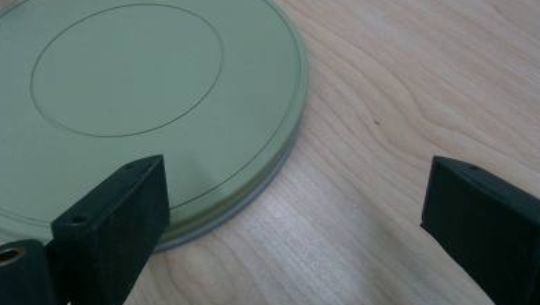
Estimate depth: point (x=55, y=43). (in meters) About 0.143 m from the camera.
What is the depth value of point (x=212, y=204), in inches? Roughly 4.5 in.
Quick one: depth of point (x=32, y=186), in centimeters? Its depth is about 11.0 cm.
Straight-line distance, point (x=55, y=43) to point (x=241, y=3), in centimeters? It's about 9.4 cm.
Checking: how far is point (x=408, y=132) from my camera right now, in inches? Looks like 5.5 in.
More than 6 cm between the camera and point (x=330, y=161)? Yes.
